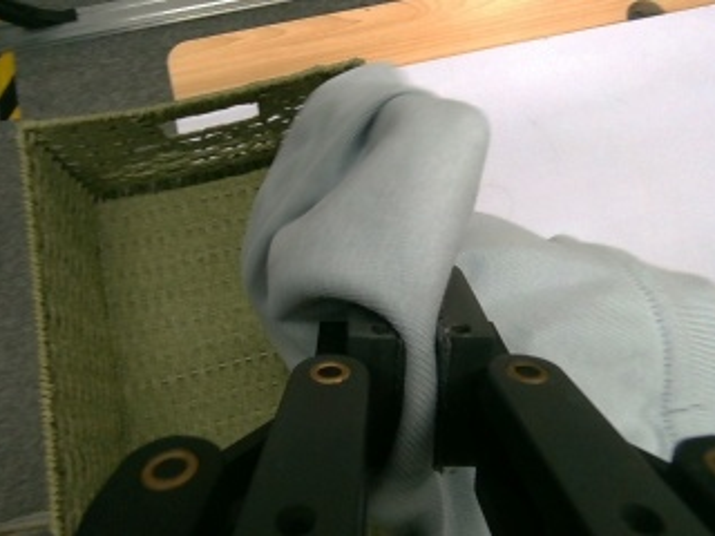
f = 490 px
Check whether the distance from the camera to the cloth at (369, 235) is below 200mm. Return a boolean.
true
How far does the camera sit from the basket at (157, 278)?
434mm
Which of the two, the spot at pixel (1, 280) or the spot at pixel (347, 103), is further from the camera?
the spot at pixel (1, 280)
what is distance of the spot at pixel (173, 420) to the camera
406mm
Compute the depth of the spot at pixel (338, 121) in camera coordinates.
120mm
